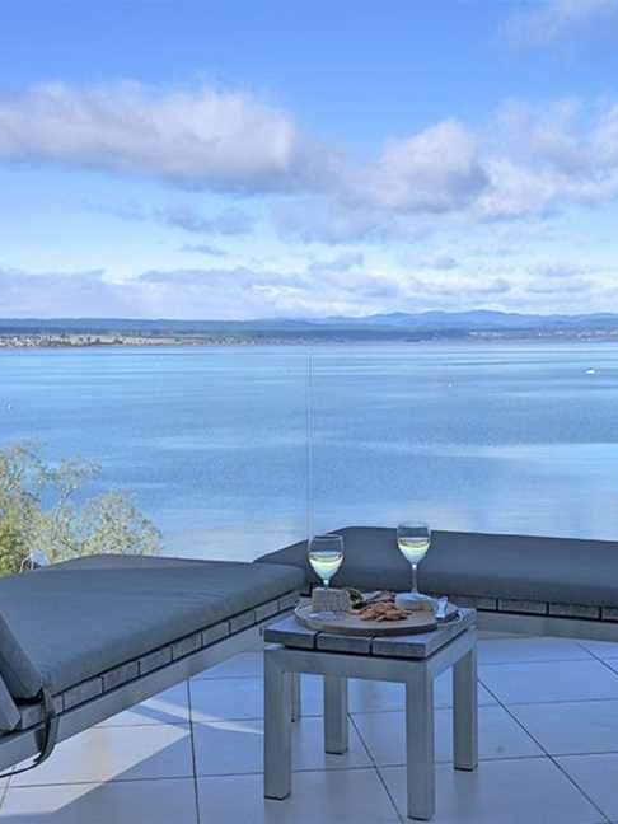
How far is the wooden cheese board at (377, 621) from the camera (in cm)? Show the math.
Edges: (294, 616), (458, 616)
True span ≈ 38.4 cm
Apparent span = 458 - 294 = 164 px
Focal length ≈ 1270 px
Distance from the camera = focal length × true span / apparent span = 1270 × 38.4 / 164 = 297.4 cm
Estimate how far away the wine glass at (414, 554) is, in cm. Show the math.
Edges: (413, 522), (413, 594)
True span ≈ 17.8 cm
Apparent span = 594 - 522 = 72 px
Distance from the camera = focal length × true span / apparent span = 1270 × 17.8 / 72 = 314.0 cm
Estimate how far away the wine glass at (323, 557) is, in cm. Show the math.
Edges: (325, 533), (325, 587)
True span ≈ 12.8 cm
Apparent span = 587 - 533 = 54 px
Distance from the camera = focal length × true span / apparent span = 1270 × 12.8 / 54 = 301.0 cm
